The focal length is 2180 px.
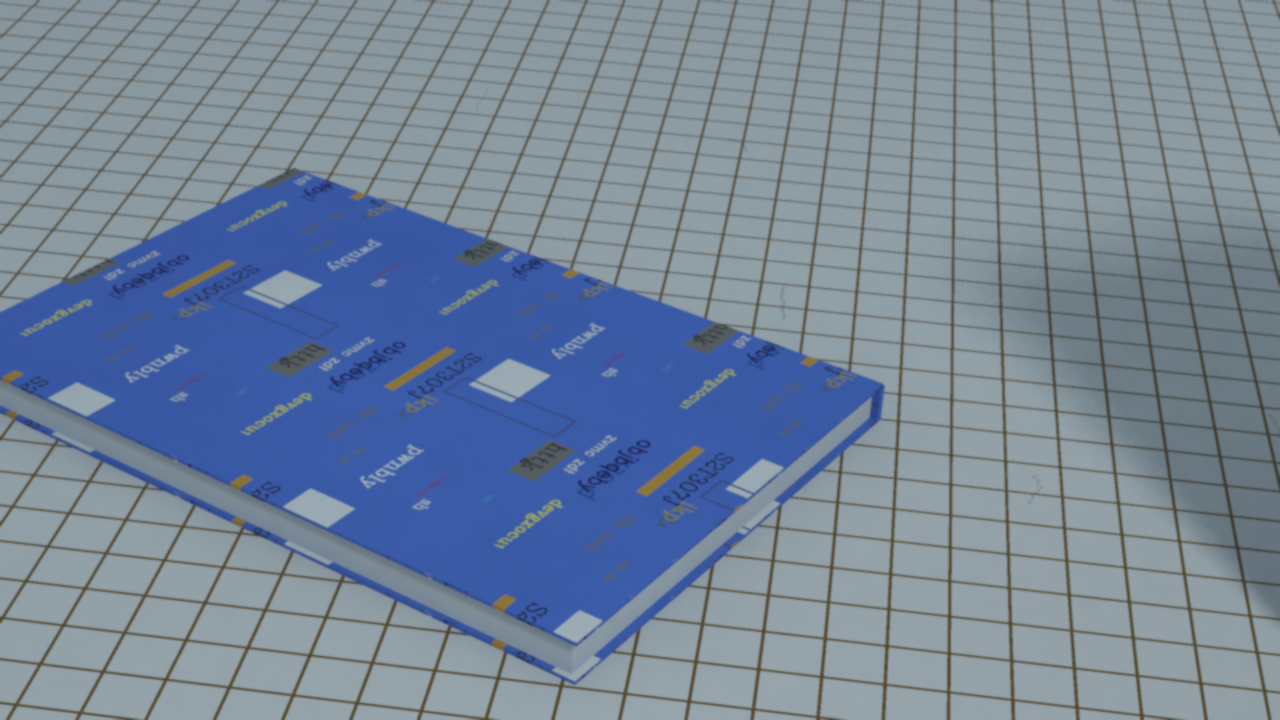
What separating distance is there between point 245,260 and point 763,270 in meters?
0.14

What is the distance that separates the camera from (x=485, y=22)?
77.0 cm

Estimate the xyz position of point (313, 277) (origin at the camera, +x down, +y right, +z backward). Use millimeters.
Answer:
(-22, -86, -578)

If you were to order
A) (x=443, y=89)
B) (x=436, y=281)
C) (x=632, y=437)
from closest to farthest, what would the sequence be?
(x=632, y=437), (x=436, y=281), (x=443, y=89)

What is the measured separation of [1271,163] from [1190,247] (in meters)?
0.07

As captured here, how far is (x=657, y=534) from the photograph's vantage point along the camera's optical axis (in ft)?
1.59

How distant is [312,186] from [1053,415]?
8.66 inches

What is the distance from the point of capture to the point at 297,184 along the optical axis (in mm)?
626

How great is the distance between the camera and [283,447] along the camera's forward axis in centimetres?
50.6

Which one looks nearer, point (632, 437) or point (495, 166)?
point (632, 437)

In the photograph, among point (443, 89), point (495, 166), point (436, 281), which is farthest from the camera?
point (443, 89)

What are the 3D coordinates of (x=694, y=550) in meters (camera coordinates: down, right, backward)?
(0.043, 0.012, -0.487)

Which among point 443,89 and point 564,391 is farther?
point 443,89

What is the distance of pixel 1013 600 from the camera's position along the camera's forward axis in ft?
1.60

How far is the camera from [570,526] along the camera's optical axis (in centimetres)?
48.4

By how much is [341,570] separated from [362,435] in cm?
4.1

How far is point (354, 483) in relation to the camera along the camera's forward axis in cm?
49.5

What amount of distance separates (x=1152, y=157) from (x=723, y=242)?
0.518 ft

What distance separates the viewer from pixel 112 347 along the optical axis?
0.54m

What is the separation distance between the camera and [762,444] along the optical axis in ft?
1.70

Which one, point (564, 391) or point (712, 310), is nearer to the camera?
point (564, 391)

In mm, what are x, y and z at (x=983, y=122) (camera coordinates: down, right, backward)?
(-78, 113, -716)

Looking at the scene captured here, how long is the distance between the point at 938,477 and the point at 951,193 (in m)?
0.16
